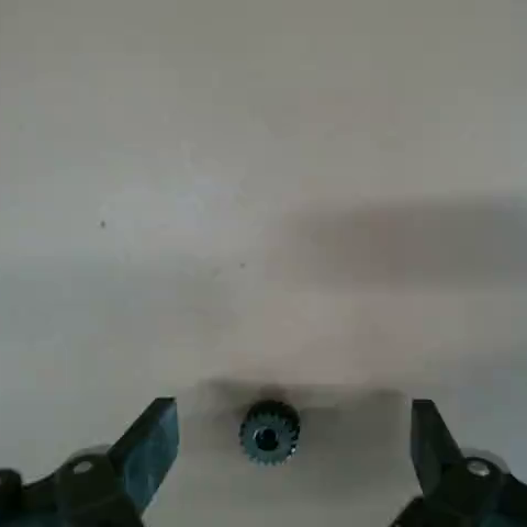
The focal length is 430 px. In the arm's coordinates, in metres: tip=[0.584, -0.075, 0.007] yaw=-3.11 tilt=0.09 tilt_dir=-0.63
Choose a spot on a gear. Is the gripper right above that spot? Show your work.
Gear: pixel (269, 430)
Where the gripper would land: (300, 397)
Gap right in the picture ≈ -0.011 m
Gap up in the picture ≈ -0.010 m
Picture right, in the arm's axes = (cos(yaw), sin(yaw)) = (cos(-3.11), sin(-3.11)) = (-1.000, -0.032)
Picture up, in the arm's axes = (-sin(yaw), cos(yaw)) = (0.032, -1.000)
Move = gap right * picture right + gap up * picture up = -0.011 * (-1.000, -0.032) + (-0.010) * (0.032, -1.000) = (0.011, 0.010) m
New position = tip + move = (0.584, -0.075) + (0.011, 0.010) = (0.595, -0.065) m
Distance to move = sqrt(0.011^2 + 0.010^2) = 0.015 m
Lined up (within 0.02 m)? 0.015 < 0.02, so yes
